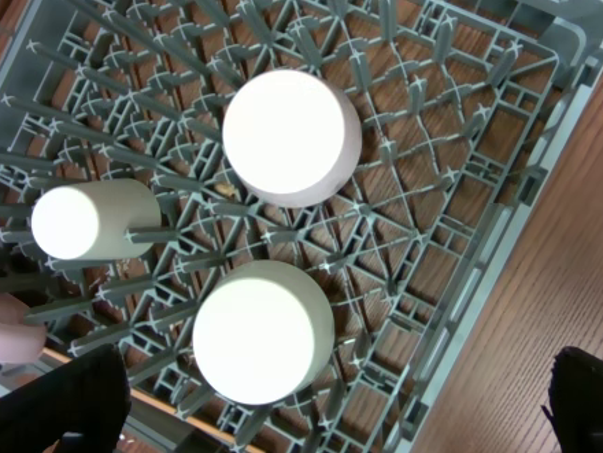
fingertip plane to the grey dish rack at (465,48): 37.2 cm.
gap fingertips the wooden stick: 39.9 cm.
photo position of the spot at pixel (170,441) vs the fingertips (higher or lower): Lower.
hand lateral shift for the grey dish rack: Right 11.8 cm.
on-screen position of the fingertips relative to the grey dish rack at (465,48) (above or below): Below.
